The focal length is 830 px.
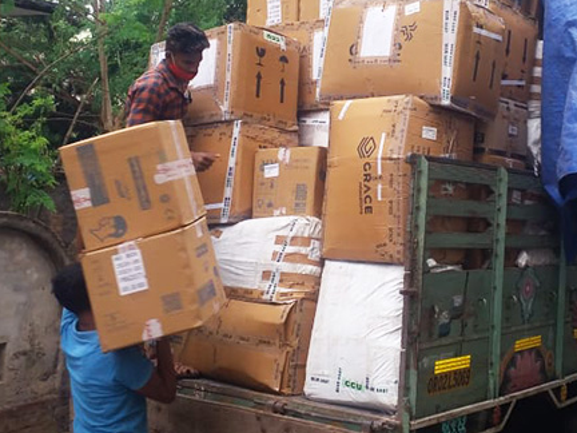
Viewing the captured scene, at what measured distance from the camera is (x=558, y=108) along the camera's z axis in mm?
4100

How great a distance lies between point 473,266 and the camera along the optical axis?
3.66 m

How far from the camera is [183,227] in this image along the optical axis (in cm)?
295

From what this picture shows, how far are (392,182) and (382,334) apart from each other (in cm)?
62

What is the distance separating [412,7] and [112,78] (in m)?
3.89

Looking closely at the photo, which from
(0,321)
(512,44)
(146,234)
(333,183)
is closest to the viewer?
(146,234)

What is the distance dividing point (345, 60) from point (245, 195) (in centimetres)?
80

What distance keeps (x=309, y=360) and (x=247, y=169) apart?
3.31ft

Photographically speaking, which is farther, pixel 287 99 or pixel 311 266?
pixel 287 99

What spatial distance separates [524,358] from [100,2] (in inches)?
185

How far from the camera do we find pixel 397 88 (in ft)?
12.3

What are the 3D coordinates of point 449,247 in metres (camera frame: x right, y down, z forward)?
(0.67, 0.13, 3.40)

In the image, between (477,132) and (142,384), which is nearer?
(142,384)

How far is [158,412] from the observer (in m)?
3.72

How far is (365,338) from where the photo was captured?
321 centimetres

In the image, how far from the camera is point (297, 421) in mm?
3196

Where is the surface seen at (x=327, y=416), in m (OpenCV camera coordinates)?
(0.15, 0.76, 3.15)

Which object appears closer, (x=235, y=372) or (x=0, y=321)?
(x=235, y=372)

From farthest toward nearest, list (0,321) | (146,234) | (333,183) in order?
1. (0,321)
2. (333,183)
3. (146,234)

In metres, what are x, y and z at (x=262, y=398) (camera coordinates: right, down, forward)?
(-0.10, 0.74, 3.35)

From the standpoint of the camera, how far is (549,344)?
409cm

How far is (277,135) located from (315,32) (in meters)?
0.67

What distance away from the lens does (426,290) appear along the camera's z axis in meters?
3.19
